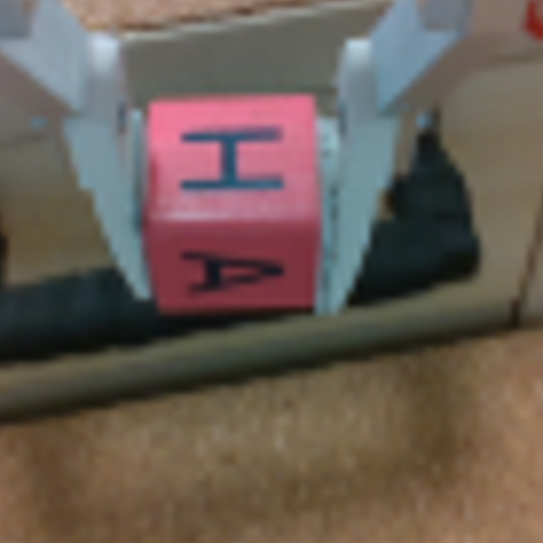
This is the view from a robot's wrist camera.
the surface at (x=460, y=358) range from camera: 471 mm.
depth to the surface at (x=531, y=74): 359 mm.
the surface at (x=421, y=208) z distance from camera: 328 mm.
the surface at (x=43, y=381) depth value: 463 mm.
